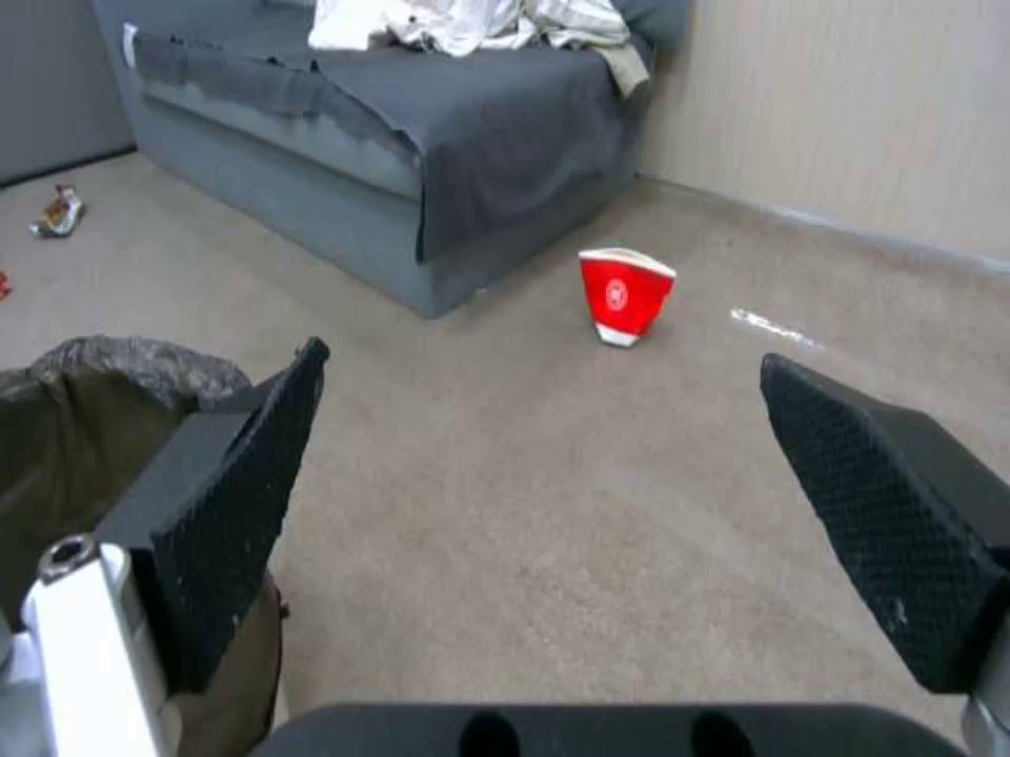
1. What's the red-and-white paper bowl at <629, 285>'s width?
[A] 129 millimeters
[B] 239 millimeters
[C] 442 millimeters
[A] 129 millimeters
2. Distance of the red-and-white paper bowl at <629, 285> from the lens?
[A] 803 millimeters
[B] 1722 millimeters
[A] 803 millimeters
